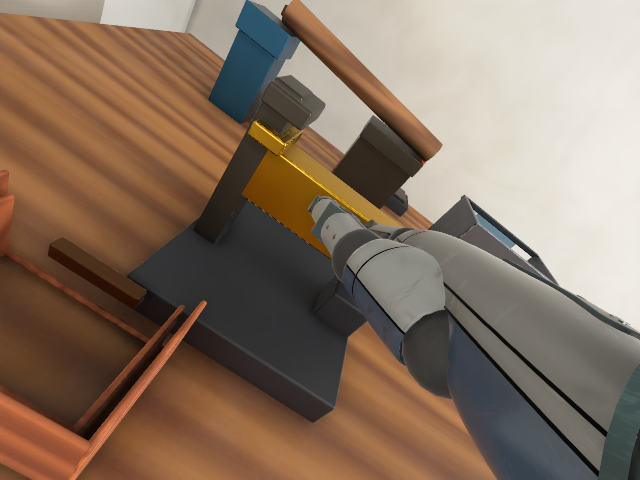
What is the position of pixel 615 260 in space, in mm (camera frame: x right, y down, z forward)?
(1772, 123, 1939)

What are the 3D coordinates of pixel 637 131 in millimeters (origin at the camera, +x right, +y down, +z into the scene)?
(1581, -540, 1610)

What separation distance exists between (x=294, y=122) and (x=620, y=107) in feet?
6.929

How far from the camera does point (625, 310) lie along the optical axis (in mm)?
2079

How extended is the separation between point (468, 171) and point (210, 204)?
1.920 metres

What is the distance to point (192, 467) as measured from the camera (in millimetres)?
174

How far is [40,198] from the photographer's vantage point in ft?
0.747

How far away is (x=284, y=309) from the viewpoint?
25.2 centimetres

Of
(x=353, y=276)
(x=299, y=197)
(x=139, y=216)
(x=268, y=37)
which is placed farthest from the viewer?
(x=268, y=37)

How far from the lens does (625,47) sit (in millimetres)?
1468

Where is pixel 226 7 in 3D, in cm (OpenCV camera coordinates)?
(-49.9, -124.1, 172.7)

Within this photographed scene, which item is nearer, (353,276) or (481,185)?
(353,276)

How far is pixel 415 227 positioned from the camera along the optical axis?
0.651m

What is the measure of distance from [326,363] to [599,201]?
7.292 ft

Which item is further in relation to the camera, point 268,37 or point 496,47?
point 496,47

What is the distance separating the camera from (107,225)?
244 mm

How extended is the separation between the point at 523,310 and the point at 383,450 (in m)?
0.240

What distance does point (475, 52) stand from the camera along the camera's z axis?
5.229 ft

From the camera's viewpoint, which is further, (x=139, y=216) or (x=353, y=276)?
(x=139, y=216)

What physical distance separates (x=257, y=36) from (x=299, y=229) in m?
0.338

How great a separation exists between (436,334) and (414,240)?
0.042 m

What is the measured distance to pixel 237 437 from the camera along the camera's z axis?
0.647ft

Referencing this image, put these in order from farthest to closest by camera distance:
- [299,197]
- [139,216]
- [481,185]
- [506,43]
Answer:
[481,185]
[506,43]
[139,216]
[299,197]
